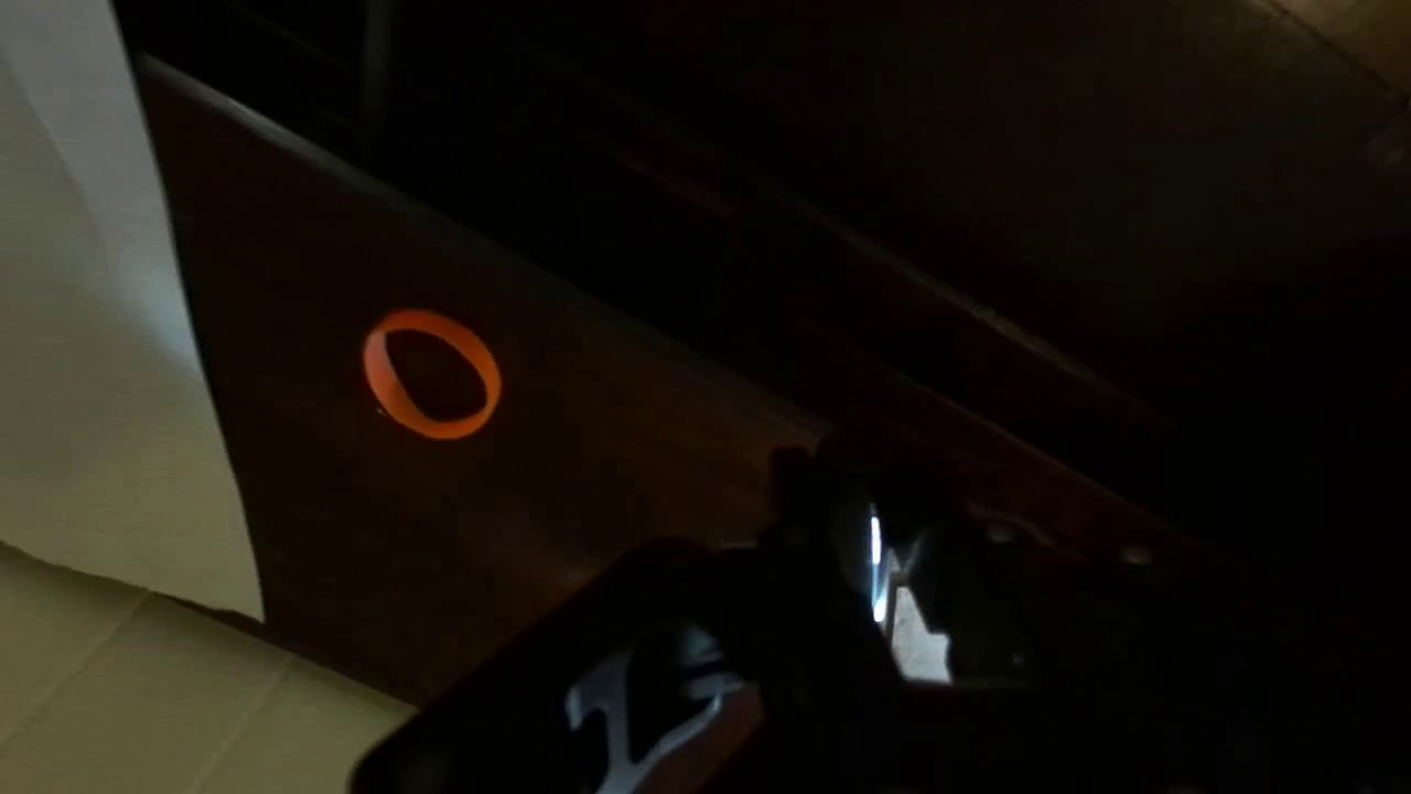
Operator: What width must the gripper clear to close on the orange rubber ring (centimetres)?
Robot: 5.9 cm
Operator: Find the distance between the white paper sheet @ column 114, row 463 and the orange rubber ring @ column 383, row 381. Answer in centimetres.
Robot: 16.0 cm
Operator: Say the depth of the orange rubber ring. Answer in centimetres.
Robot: 34.0 cm
